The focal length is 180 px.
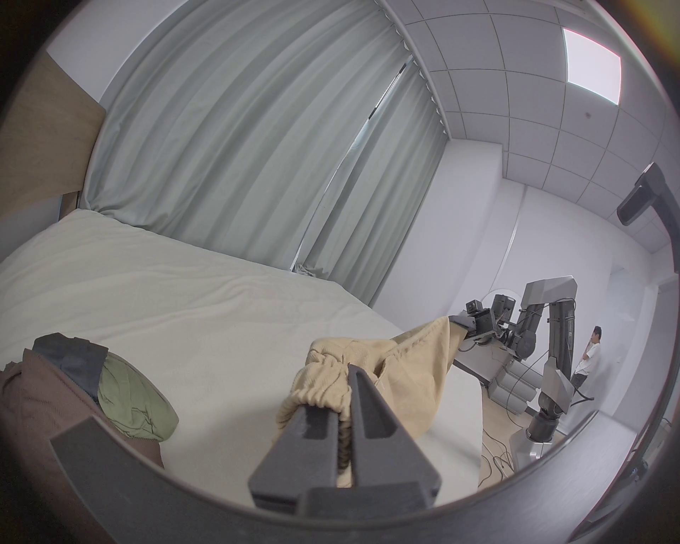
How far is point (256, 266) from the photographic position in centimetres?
110.2

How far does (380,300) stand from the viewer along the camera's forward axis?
7.658ft

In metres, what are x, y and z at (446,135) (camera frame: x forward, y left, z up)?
(2.050, -1.553, 1.996)

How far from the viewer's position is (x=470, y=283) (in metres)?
2.165

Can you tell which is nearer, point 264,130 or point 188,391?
point 188,391

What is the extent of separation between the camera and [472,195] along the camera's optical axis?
190.0cm

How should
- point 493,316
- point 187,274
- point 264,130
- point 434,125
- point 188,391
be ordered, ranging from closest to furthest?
point 188,391 < point 493,316 < point 187,274 < point 264,130 < point 434,125

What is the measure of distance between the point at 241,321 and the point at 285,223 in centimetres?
87.5

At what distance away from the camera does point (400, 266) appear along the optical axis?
2.264m

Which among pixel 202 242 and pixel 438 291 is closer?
pixel 202 242

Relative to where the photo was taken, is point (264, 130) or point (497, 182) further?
point (497, 182)

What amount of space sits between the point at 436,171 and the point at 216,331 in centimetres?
286.2

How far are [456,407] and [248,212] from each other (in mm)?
1433

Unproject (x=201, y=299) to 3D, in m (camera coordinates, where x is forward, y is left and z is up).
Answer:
(0.489, 0.431, -0.084)

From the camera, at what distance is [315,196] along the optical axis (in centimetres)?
127.4

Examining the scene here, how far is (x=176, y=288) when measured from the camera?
454mm

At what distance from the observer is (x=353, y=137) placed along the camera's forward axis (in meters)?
1.229

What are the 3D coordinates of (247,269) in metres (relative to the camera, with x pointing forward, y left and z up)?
(0.971, 0.520, 0.016)

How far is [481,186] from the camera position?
184.1 cm

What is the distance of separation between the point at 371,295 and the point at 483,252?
1690mm

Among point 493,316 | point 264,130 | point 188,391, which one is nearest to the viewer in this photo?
point 188,391

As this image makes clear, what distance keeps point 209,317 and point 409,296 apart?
2.139m

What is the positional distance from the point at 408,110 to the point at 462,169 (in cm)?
114.1
